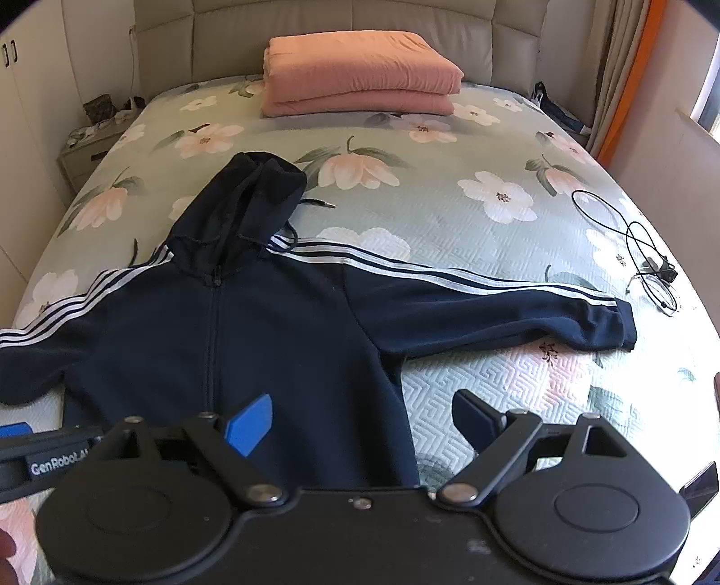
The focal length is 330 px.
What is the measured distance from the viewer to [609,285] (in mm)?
573

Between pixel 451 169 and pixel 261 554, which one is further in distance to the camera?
pixel 451 169

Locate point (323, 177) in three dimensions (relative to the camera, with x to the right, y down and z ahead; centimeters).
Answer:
(-8.5, -28.9, 67.4)

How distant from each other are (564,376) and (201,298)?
561 millimetres

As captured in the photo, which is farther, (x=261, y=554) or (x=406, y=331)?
(x=406, y=331)

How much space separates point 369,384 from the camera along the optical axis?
396mm

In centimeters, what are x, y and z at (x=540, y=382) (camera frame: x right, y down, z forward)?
(25.7, 10.0, 43.1)

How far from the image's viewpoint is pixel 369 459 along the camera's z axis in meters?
0.35

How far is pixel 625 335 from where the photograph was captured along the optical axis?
0.47 m

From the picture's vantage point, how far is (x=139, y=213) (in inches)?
23.03

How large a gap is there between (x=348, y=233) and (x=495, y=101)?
115.0 centimetres

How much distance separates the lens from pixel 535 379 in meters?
0.43

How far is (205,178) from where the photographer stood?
666mm

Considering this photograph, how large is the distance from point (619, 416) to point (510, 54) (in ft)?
5.36

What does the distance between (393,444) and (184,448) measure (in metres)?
0.31

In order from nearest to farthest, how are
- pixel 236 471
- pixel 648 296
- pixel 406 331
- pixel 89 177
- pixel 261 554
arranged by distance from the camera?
pixel 261 554 → pixel 236 471 → pixel 406 331 → pixel 648 296 → pixel 89 177

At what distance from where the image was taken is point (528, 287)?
1.676ft

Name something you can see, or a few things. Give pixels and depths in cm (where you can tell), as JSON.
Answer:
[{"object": "bed", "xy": [450, 149], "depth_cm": 81.3}, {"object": "black cable", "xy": [638, 243]}]
